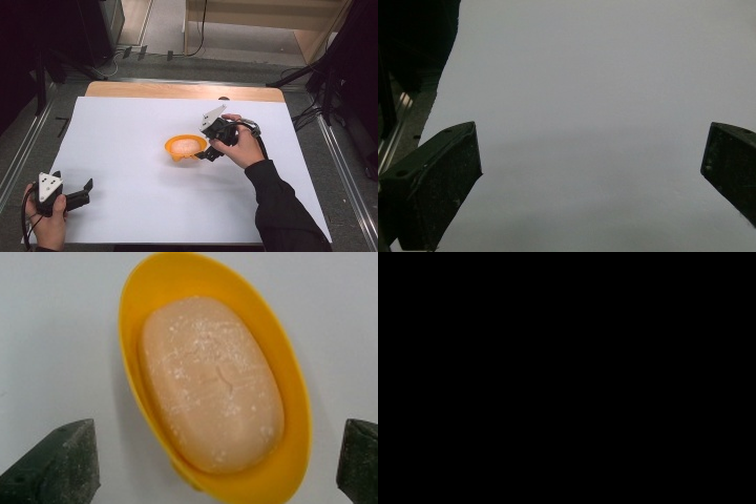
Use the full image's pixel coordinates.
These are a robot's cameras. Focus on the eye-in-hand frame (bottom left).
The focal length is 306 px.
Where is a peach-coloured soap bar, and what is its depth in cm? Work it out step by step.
Location: (212, 384)
Endpoints: (169, 302), (252, 467)
Size in the image = sqrt((252 - 169)^2 + (467 - 302)^2) = 185 px
Real size ≈ 8.6 cm
Depth = focal length * real size / size in the image = 306 * 8.6 / 185 = 14.2 cm
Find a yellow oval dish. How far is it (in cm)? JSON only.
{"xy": [289, 392], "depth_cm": 14.5}
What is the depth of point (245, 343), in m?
0.142
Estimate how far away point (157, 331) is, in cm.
14.1
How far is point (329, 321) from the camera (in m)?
0.204
